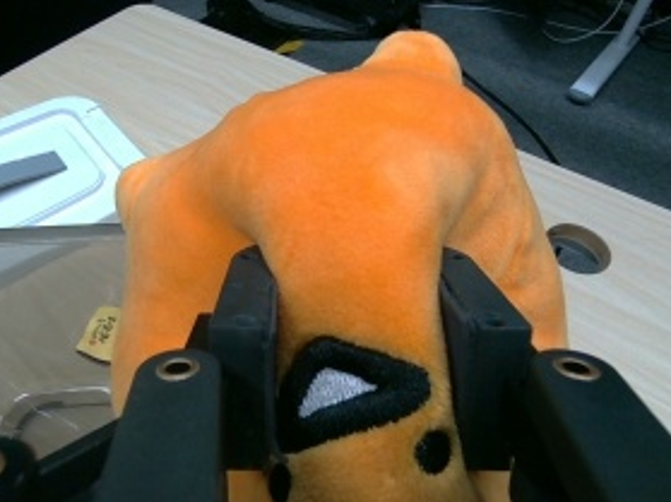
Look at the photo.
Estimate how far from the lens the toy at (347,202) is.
Roughly 79 millimetres from the viewpoint.
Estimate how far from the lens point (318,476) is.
Roughly 73 millimetres from the viewpoint.
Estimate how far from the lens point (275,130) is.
Roughly 88 millimetres from the viewpoint.
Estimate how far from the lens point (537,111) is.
Roughly 1597 millimetres from the viewpoint.
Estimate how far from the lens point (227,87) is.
Roughly 514 millimetres from the viewpoint.
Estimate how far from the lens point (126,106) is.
Roughly 487 millimetres from the viewpoint.
